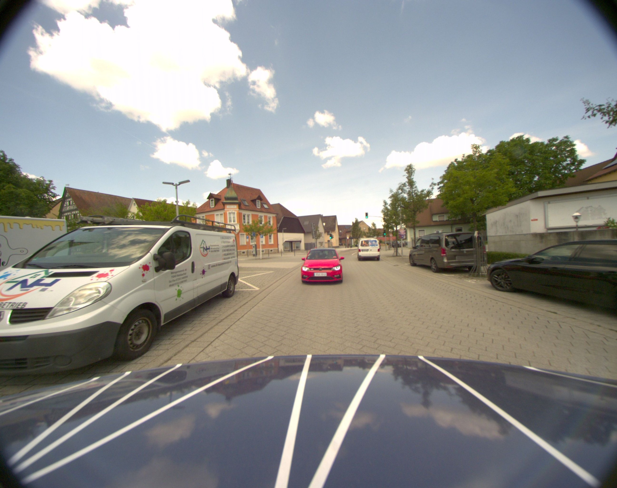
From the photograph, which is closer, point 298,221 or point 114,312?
point 114,312

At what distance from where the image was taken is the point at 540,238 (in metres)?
10.00

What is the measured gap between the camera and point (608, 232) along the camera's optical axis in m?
7.87

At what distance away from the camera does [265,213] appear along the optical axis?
39421 mm

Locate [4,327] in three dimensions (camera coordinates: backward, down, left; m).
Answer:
(-2.22, 0.83, 3.12)

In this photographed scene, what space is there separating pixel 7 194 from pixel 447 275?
38504 mm

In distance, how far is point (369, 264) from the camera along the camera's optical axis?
16.9 m

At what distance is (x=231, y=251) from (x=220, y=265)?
953 millimetres

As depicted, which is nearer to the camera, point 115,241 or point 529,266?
point 115,241

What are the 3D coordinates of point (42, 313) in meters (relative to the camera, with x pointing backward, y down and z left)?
(-2.34, 0.72, 2.88)

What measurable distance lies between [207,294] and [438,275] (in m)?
9.94

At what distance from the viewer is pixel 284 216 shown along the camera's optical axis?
44.2 meters

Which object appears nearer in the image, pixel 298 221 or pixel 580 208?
pixel 580 208

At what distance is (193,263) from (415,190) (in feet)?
47.8

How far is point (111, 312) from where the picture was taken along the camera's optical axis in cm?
264

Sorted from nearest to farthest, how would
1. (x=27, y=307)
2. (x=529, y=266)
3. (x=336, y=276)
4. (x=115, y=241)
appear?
(x=27, y=307)
(x=115, y=241)
(x=529, y=266)
(x=336, y=276)

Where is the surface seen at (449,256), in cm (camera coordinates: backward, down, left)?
(-947, 42, -613)

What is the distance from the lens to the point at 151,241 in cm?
433

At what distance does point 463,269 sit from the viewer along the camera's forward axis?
30.9ft

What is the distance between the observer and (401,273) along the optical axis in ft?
39.1

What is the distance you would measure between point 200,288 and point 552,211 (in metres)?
14.7

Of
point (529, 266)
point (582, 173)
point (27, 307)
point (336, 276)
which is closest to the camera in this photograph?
point (27, 307)

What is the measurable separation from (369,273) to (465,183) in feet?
20.5
